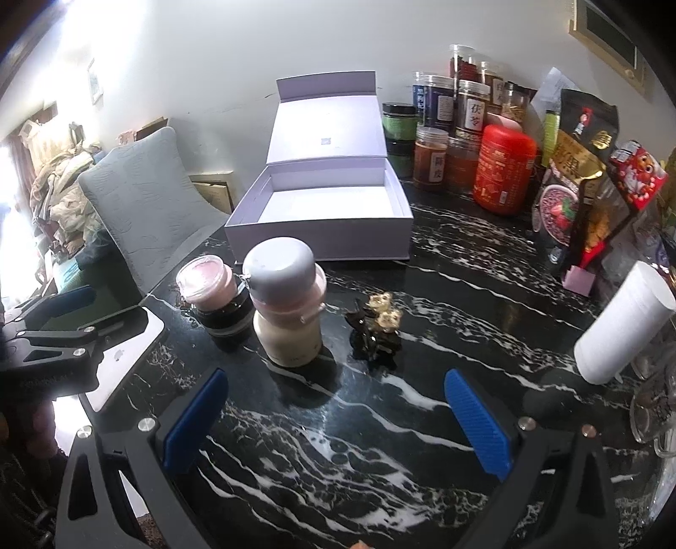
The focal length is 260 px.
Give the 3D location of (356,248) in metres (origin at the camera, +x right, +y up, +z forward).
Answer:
(0.024, 0.052, 0.309)

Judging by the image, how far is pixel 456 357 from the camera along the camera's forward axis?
220 millimetres

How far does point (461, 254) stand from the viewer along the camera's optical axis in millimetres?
322

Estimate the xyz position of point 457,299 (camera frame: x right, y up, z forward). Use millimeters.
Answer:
(135, -8, 267)

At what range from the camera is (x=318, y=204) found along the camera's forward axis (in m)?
0.423

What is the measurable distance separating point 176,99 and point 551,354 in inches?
54.00

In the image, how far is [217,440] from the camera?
0.578ft

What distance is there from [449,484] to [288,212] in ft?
1.377

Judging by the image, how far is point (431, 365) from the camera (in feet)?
0.714

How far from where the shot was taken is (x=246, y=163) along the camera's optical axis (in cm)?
83.0

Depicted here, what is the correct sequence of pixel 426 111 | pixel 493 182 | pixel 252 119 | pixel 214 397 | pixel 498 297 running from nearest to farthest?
pixel 214 397, pixel 498 297, pixel 493 182, pixel 426 111, pixel 252 119

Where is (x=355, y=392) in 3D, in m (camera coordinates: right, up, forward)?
(0.017, -0.084, 0.206)

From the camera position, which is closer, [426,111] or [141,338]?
[141,338]

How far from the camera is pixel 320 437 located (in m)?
0.180

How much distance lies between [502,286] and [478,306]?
57 mm

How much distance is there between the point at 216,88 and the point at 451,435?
42.90 inches

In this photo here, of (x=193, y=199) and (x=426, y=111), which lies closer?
(x=426, y=111)

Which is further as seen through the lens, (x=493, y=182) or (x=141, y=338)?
(x=493, y=182)

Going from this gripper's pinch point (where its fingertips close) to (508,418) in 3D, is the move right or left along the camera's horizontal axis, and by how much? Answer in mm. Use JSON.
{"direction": "right", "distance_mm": 57}

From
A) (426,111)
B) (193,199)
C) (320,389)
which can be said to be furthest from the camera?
(193,199)

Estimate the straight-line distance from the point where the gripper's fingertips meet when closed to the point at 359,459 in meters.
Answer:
0.098

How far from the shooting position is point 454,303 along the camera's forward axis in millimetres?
265

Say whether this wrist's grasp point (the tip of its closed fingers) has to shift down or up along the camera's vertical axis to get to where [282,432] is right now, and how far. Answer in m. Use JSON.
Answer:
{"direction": "down", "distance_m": 0.075}

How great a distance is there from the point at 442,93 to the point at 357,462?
1.841 ft

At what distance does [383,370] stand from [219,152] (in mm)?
1013

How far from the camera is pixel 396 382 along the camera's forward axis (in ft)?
0.687

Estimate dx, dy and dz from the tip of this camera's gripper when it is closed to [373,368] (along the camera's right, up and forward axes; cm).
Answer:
(3.2, -3.0, 9.1)
